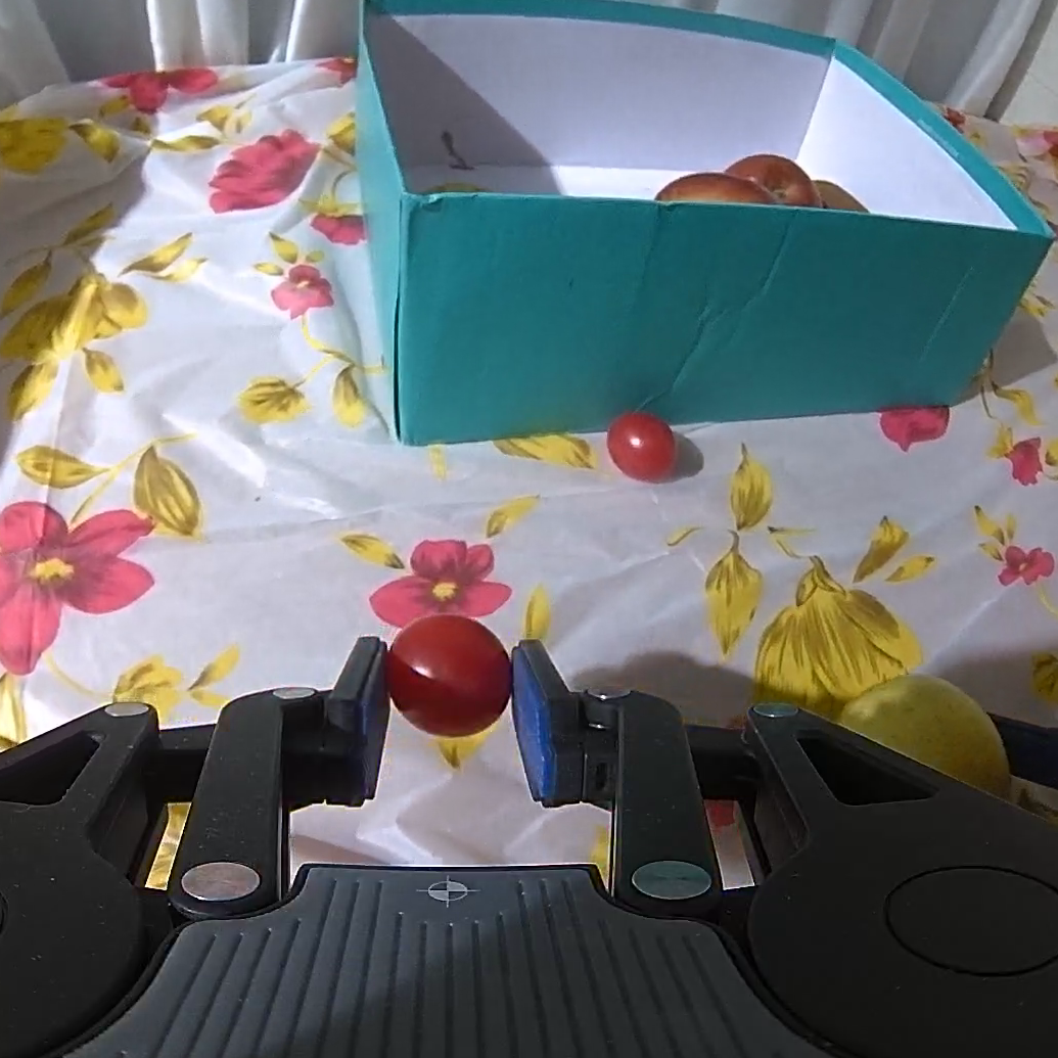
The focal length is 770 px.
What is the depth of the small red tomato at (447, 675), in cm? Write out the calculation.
Physical span ≈ 2.3 cm
Endpoints: (447, 614), (447, 736)
Span in pixels = 736 − 614 = 122 px
Distance = focal length × physical span ÷ span in pixels = 770 × 2.3 ÷ 122 = 14.5 cm
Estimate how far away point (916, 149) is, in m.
0.326
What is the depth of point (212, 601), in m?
0.246
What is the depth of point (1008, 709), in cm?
22.3
